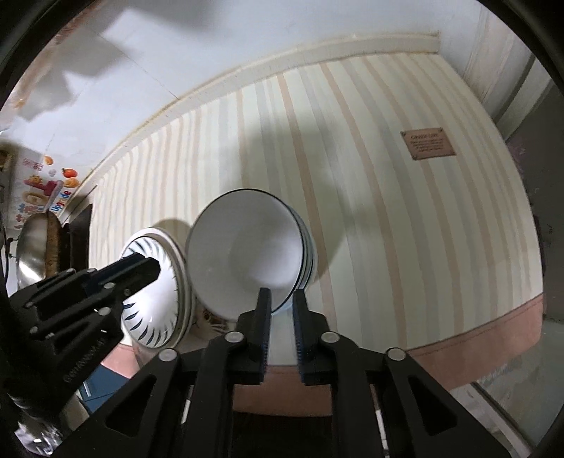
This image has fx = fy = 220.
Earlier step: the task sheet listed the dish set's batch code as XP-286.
For this image, determine the depth of the spot at pixel (284,322). (Unit: millimeters) Format: JSON
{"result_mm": 251}

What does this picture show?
A wide-angle view past a black gripper shows round dishes on a striped cloth, with a small brown patch on the cloth.

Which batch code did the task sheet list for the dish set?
The task sheet listed batch code XP-286.

Identify whichever of the spot at pixel (275,413) and the point seen at (155,309) lies farther from the camera. Format: JSON
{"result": "point seen at (155,309)"}

Give me the depth of the striped cloth seen at (387,211). (Unit: millimeters) Format: JSON
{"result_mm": 230}

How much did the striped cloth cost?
Can't tell from the photo.

